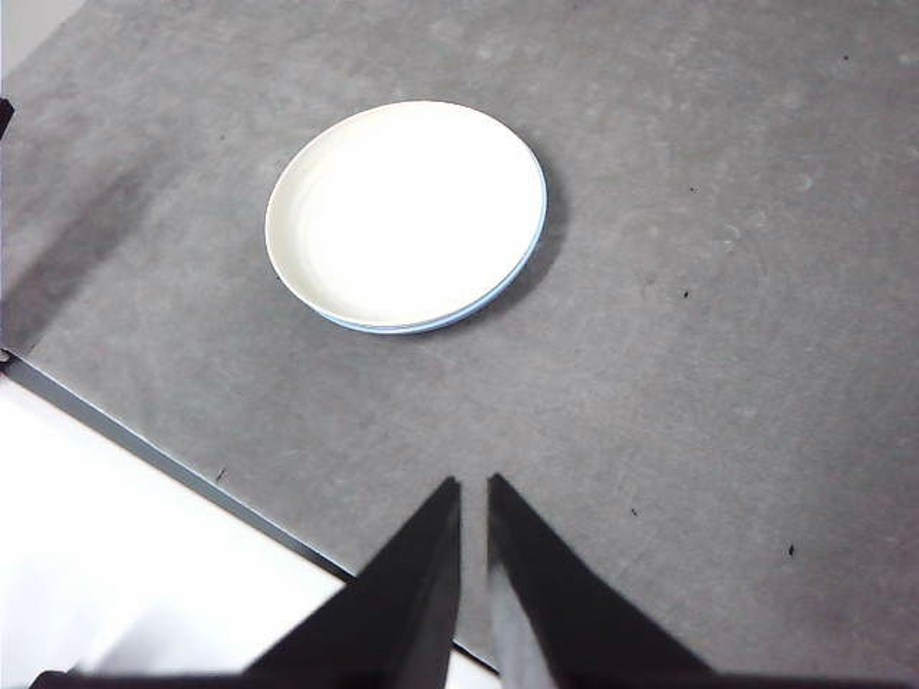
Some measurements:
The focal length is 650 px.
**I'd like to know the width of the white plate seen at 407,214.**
Around 21 centimeters.

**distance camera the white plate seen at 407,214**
Around 49 centimeters.

